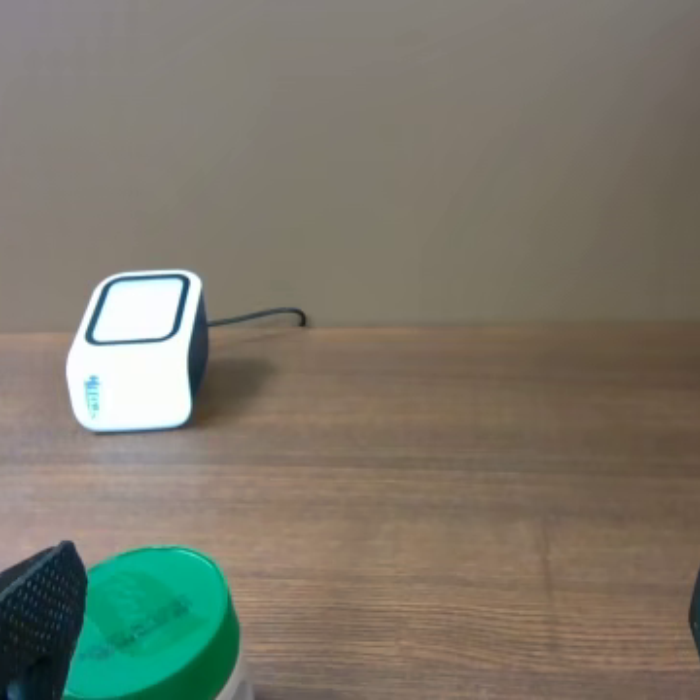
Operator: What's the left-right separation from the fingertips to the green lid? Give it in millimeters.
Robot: 76 mm left
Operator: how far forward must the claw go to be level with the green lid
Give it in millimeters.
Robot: roughly 74 mm
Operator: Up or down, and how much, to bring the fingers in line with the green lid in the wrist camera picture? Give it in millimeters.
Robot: 100 mm down
